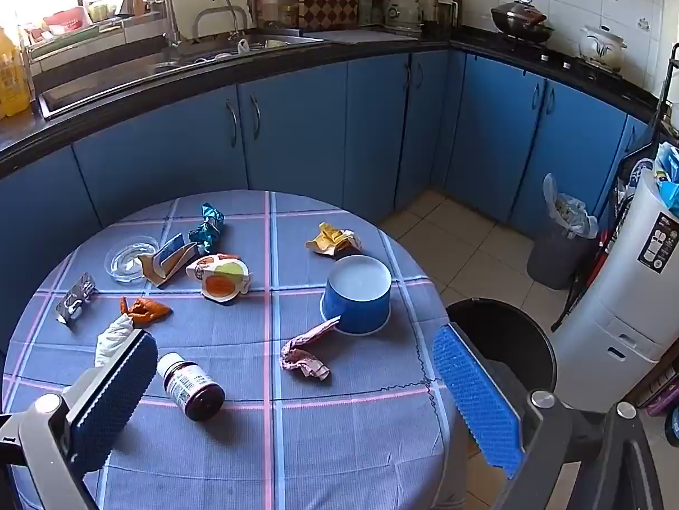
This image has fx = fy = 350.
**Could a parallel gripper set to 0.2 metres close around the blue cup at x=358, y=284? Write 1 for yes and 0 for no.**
1

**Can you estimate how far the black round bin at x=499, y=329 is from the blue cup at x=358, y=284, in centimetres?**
31.6 centimetres.

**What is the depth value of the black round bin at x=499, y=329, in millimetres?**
486 millimetres.

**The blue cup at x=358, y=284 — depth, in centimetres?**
36.6 centimetres.

